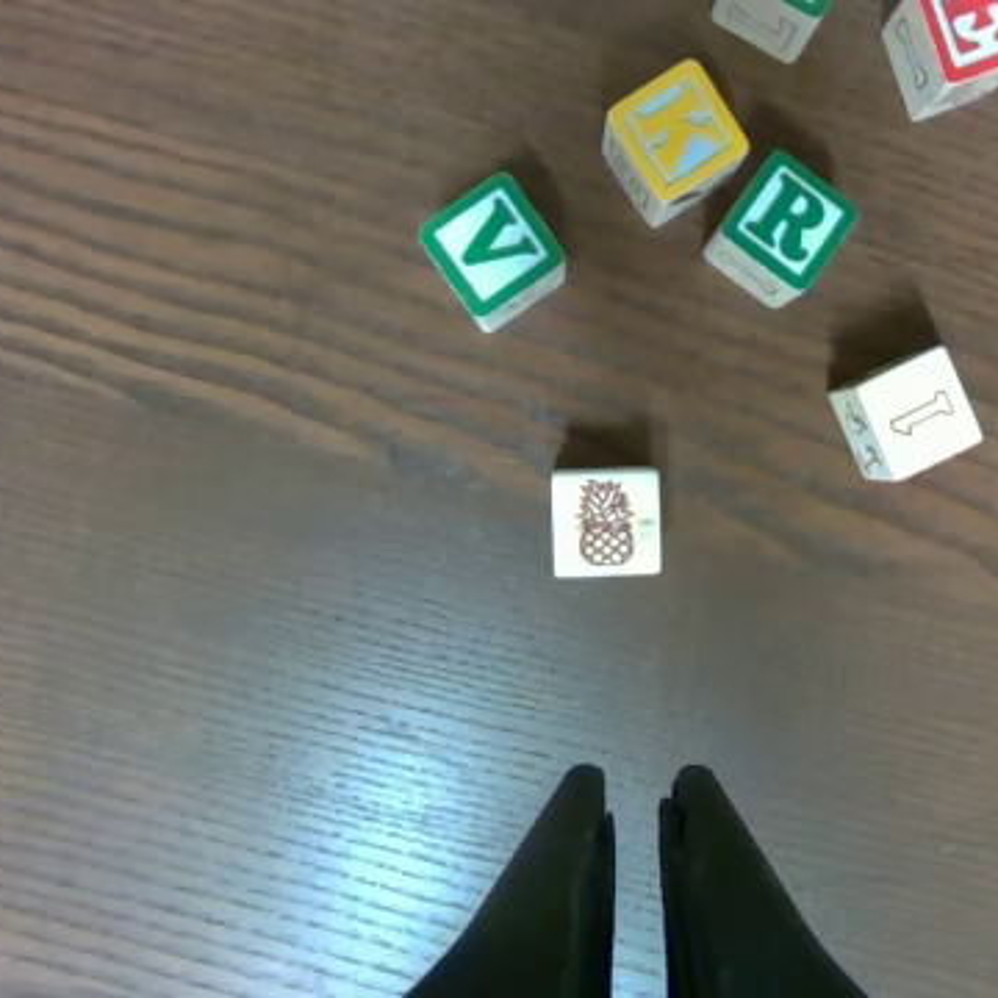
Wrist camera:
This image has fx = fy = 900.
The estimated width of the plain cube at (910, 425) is 34 millimetres.
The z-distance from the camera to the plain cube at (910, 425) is 258 millimetres.
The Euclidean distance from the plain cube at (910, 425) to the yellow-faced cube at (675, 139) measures 104 millimetres.
